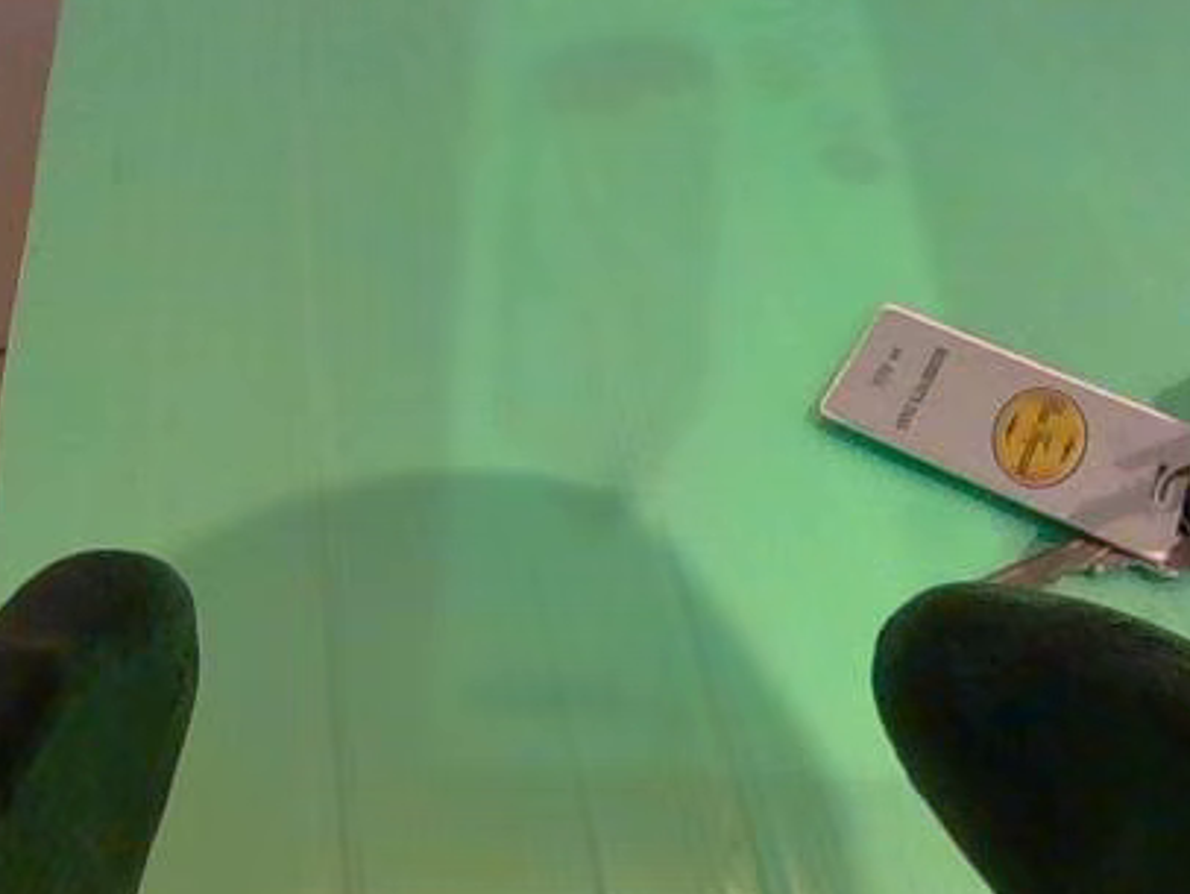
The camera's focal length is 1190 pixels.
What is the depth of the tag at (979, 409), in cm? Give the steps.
Actual size ≈ 7.8 cm
Edges: (855, 355), (1183, 499)
Apparent size = √((1183 − 855)² + (499 − 355)²) = 358 px
Depth = focal length × actual size / apparent size = 1190 × 7.8 / 358 = 25.9 cm
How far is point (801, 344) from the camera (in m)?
0.297
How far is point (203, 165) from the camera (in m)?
0.347
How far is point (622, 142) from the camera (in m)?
0.344
